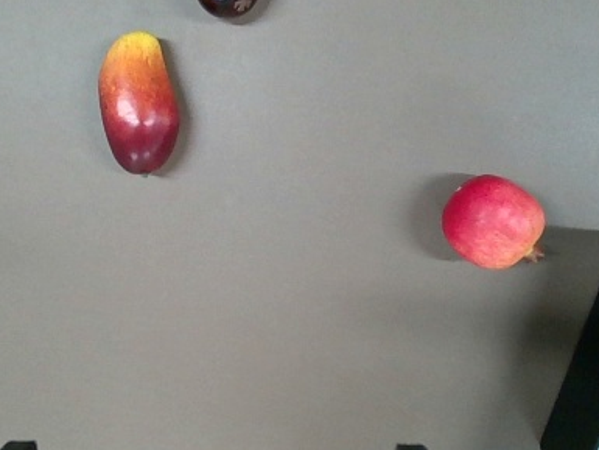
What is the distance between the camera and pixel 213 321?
0.588m

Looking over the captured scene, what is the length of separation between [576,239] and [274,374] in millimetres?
306

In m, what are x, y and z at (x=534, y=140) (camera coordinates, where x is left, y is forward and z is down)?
(-0.205, 0.546, -0.073)

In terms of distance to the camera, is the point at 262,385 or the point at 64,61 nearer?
the point at 64,61

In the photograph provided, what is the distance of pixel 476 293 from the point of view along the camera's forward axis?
0.570m

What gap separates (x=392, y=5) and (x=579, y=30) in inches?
6.20

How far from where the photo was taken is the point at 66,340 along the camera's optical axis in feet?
1.964

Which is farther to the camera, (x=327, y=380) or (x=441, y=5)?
(x=327, y=380)

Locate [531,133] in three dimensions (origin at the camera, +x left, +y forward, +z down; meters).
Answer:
(-0.201, 0.545, -0.080)

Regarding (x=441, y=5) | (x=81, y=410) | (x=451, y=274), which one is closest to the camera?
(x=441, y=5)

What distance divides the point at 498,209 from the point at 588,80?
0.497 feet

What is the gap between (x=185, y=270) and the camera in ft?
1.906

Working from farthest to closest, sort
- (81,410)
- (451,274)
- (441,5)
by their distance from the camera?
(81,410) > (451,274) > (441,5)

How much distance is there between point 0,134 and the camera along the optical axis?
0.569m

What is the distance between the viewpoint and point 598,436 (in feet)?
1.586

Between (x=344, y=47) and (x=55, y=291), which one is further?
(x=55, y=291)

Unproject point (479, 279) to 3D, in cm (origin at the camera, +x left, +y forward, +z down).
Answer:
(-16.5, 56.8, 5.1)

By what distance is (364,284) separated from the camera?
57.3cm

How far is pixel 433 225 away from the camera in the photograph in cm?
56.2

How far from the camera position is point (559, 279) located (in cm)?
56.5

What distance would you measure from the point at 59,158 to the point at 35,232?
80 mm

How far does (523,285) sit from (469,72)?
199 mm

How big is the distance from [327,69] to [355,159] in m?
0.084
